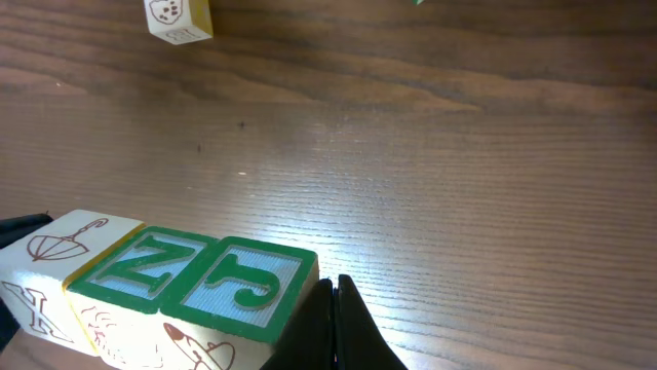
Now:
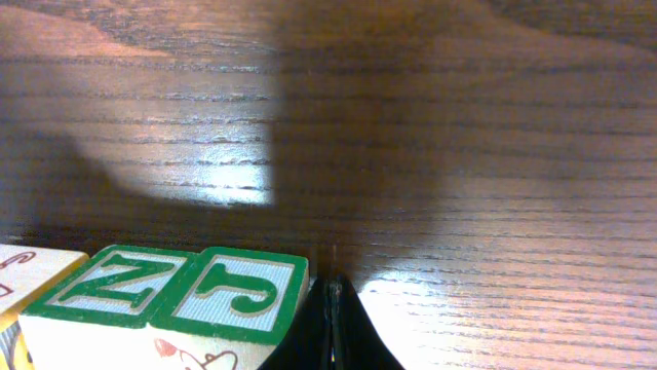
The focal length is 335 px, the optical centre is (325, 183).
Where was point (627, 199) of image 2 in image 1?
[486, 158]
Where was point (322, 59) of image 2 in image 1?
[377, 106]
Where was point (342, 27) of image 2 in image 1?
[384, 97]
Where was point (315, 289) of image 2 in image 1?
on the gripper
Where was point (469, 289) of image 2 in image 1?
[433, 198]
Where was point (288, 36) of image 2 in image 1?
[367, 99]
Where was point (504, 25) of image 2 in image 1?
[436, 98]
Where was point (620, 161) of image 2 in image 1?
[481, 143]
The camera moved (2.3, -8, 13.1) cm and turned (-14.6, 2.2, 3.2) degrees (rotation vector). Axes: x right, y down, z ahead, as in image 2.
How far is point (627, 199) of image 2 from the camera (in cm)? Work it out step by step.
Same point in image 1: (486, 158)
Lens distortion: small
Without the rotation = (486, 158) rotated by (14.6, -2.2, -3.2) degrees = (475, 61)
Disparity in x = 475 - 627 = -152 px
Pixels from centre = 475 - 325 = 150 px
Depth = (focal length * move right - pixels from centre * move ahead) / disparity = (335 * 2.3 - 150 * 13.1) / (-152) = (770.5 - 1965) / (-152) = -1194.5 / (-152) = 7.9 cm
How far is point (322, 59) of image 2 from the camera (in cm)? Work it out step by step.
Same point in image 1: (377, 106)
Lens distortion: small
Without the rotation = (377, 106) rotated by (14.6, -2.2, -3.2) degrees = (361, 6)
Disparity in y = 6 - 59 = -53 px
Pixels from centre = 6 - 183 = -177 px
Depth = (focal length * move down - pixels from centre * move ahead) / disparity = (335 * (-8) - (-177) * 13.1) / (-53) = (-2680 - (-2318.7)) / (-53) = -361.3 / (-53) = 6.8 cm
